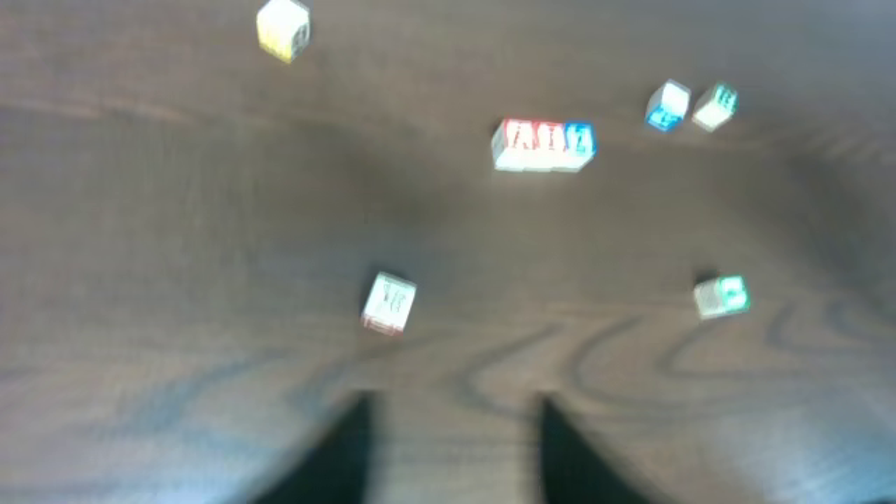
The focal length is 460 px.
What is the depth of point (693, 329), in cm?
42.5
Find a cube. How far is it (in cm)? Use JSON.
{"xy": [284, 27], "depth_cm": 36.5}
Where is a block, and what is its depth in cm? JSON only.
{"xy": [667, 105], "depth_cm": 46.9}
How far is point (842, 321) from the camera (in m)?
0.483
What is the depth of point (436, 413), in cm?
33.4
